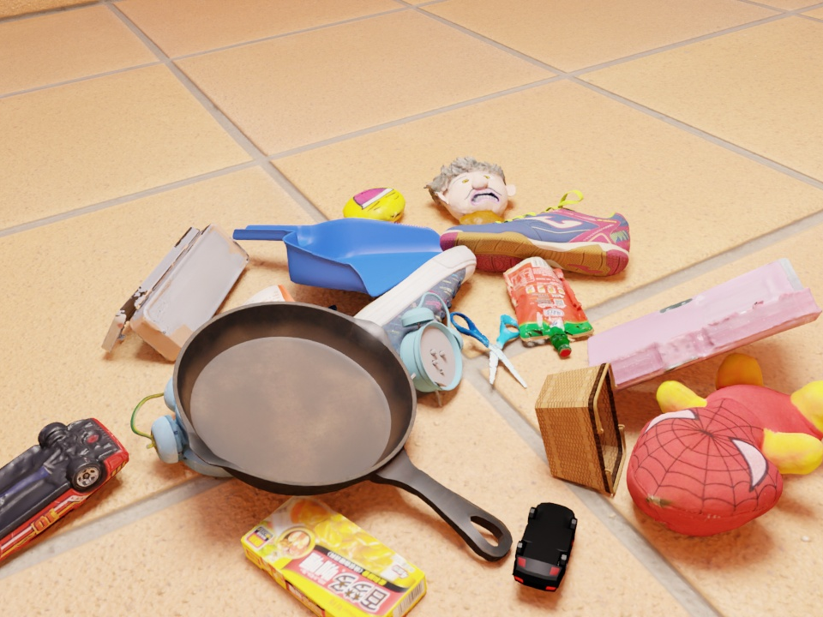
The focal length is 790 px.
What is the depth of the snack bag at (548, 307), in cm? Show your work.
Edges: (517, 264), (568, 356)
True size ~ 12.6 cm
Size in the image = sqrt((568 - 517)**2 + (356 - 264)**2) = 105 px
Depth = focal length * true size / size in the image = 790 * 12.6 / 105 = 94.8 cm
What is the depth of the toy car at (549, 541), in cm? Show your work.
Edges: (557, 504), (532, 587)
True size ~ 7.3 cm
Size in the image = sqrt((557 - 532)**2 + (587 - 504)**2) = 87 px
Depth = focal length * true size / size in the image = 790 * 7.3 / 87 = 66.3 cm
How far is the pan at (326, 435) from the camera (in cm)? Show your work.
Edges: (154, 424), (512, 535)
True size ~ 34.9 cm
Size in the image = sqrt((512 - 154)**2 + (535 - 424)**2) = 375 px
Depth = focal length * true size / size in the image = 790 * 34.9 / 375 = 73.5 cm
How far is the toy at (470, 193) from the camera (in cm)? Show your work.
Edges: (427, 188), (515, 189)
True size ~ 12.8 cm
Size in the image = sqrt((515 - 427)**2 + (189 - 188)**2) = 88 px
Depth = focal length * true size / size in the image = 790 * 12.8 / 88 = 114.9 cm
